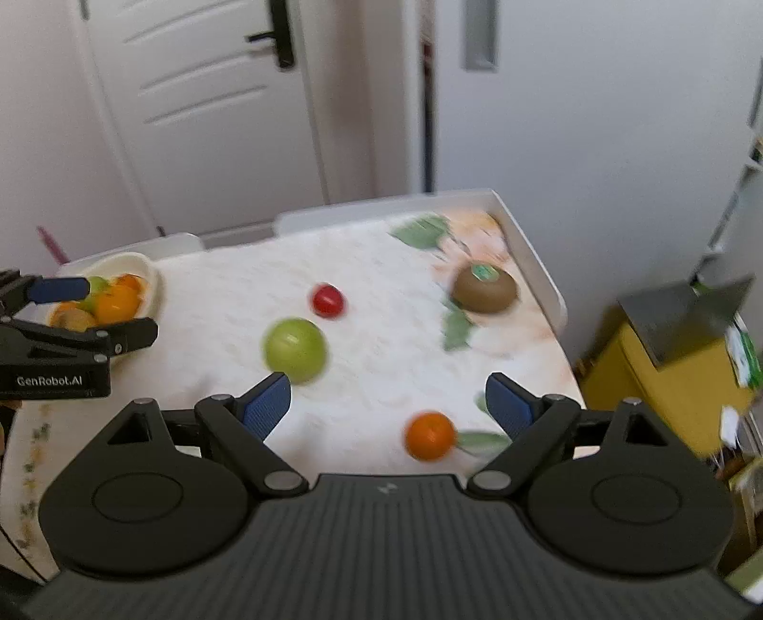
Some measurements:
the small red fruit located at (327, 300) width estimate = 32 millimetres
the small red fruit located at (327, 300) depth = 329 millimetres
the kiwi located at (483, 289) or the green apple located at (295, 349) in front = the green apple
